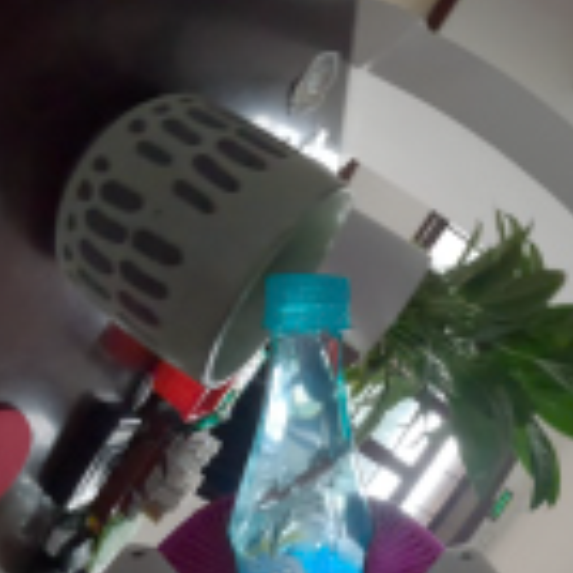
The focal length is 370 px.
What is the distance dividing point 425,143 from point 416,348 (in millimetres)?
886

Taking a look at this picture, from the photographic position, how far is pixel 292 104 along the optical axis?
0.245m

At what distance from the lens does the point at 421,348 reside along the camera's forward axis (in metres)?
0.448

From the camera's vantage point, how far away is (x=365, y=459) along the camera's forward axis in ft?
11.084

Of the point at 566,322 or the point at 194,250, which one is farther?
the point at 566,322

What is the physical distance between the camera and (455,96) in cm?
94.2

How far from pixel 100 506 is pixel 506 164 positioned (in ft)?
3.917

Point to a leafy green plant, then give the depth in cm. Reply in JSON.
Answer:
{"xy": [502, 361], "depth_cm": 37.1}

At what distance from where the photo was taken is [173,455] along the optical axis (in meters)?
0.397

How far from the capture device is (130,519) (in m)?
0.370

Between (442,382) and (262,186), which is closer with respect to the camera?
(262,186)

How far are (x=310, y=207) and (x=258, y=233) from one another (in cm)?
1.7

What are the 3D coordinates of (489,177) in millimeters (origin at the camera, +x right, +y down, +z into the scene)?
(619, -362, 1003)

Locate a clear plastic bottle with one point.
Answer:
(301,468)

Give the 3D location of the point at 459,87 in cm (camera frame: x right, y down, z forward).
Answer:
(52.4, -64.8, 95.2)

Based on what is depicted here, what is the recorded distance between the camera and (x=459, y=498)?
3.149 meters

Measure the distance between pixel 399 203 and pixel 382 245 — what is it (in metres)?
2.976

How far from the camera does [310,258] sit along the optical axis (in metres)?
0.186

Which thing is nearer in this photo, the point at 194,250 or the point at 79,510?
the point at 194,250
